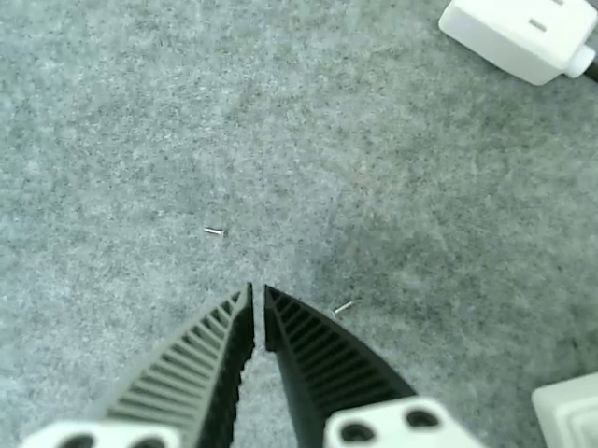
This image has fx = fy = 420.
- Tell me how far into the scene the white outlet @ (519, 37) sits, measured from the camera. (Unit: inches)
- around 5.4 inches
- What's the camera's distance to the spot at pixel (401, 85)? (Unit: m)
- around 0.155 metres
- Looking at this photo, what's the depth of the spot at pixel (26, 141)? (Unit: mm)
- around 167 millimetres
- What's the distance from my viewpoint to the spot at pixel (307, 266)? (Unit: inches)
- around 6.0 inches
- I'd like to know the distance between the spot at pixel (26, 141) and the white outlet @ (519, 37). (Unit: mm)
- around 181 millimetres
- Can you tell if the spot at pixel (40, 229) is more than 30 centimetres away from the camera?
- no
